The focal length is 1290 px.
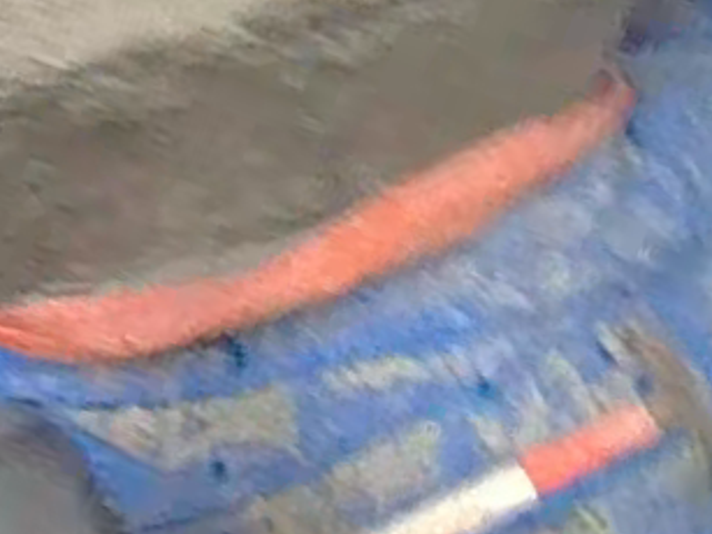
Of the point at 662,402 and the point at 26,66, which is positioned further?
the point at 662,402

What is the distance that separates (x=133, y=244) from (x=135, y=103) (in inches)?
6.36

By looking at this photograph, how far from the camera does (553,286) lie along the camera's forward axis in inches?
37.65

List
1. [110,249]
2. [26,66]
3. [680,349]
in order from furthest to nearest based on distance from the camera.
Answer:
1. [680,349]
2. [110,249]
3. [26,66]

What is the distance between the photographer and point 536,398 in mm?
926

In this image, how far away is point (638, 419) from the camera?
0.923 m

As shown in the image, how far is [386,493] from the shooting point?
0.910 m

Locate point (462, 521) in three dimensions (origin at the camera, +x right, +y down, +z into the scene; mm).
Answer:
(68, 165, 875)

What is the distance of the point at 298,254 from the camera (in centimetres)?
88.0

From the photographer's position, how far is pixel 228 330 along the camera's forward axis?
0.889 m

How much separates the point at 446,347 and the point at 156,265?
8.34 inches

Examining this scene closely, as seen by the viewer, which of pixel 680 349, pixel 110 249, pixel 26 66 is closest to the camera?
pixel 26 66

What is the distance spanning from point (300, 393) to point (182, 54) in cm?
30.7

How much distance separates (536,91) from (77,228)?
1.029ft

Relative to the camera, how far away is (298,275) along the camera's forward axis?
2.910 feet

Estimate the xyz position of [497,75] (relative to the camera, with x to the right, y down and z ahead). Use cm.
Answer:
(9.0, -12.4, 84.3)

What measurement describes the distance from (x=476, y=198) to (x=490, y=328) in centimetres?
9.5

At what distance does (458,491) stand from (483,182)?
206mm

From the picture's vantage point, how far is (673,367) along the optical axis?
94.2cm

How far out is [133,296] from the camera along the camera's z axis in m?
0.867

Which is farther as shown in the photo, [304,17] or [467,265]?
[467,265]

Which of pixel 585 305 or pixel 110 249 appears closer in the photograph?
pixel 110 249

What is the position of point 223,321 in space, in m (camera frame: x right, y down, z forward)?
(-0.090, 0.037, 0.885)
